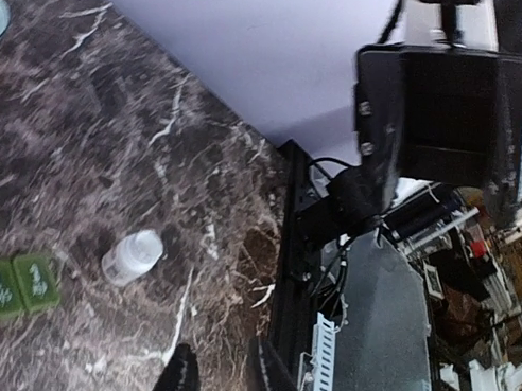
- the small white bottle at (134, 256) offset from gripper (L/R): Left 6.6 centimetres.
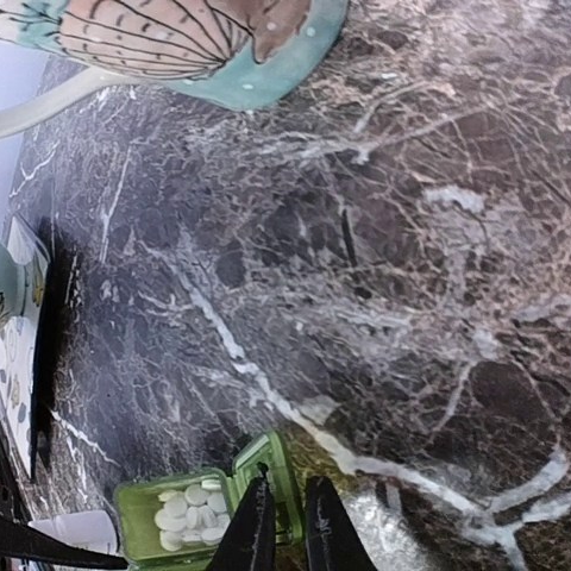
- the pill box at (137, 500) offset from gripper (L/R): Left 5.1 centimetres.
